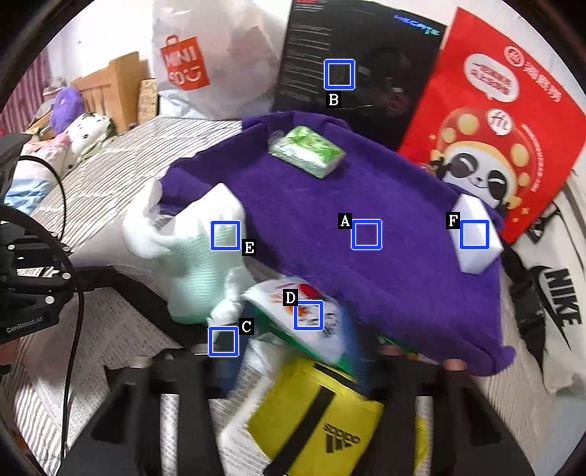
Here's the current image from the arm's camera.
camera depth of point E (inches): 5
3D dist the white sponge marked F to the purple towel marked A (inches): 5
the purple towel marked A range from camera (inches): 8
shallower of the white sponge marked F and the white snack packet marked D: white snack packet
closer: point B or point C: point C
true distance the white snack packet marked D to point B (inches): 12
